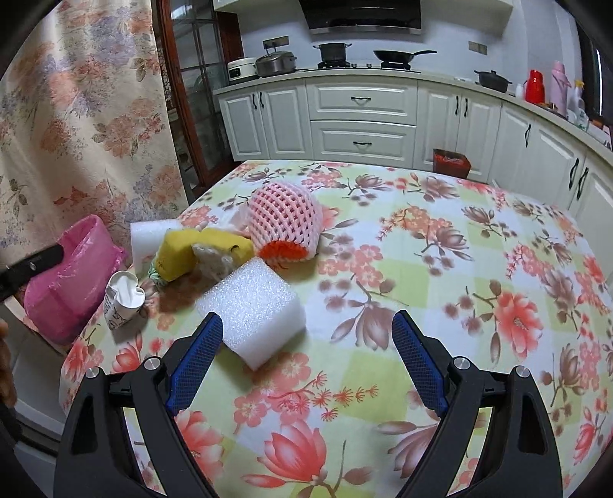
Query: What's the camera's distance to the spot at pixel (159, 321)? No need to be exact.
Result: Its depth is about 0.23 m.
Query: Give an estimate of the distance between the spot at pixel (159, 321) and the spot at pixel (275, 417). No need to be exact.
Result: About 0.17 m apart.
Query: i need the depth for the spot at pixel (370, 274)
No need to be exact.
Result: Roughly 0.24 m from the viewpoint.
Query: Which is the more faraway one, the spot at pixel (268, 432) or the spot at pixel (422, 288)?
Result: The spot at pixel (422, 288) lies farther out.
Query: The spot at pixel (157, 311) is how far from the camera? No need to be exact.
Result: Around 0.24 m.
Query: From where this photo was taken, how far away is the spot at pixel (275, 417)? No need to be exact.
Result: 0.15 m from the camera.
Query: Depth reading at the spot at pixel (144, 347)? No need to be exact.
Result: I'd say 0.20 m.
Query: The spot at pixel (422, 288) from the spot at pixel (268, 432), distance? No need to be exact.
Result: Looks like 0.20 m.
